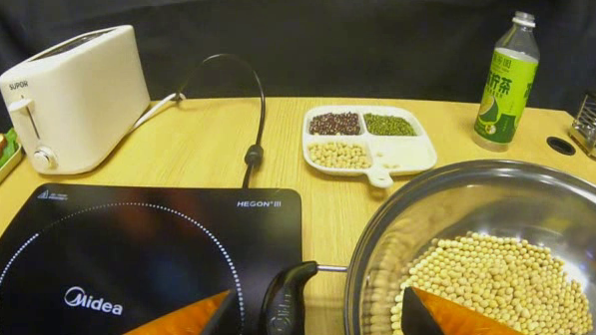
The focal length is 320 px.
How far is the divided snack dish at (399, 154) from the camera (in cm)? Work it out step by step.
Actual size ≈ 14.2 cm
Edge pixels: (302, 146), (432, 146)
Size in pixels = 432 - 302 = 130 px
Distance from the camera = focal length · actual size / size in pixels = 320 · 14.2 / 130 = 35.0 cm
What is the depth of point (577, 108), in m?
0.59
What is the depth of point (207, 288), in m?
0.16
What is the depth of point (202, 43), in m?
0.51
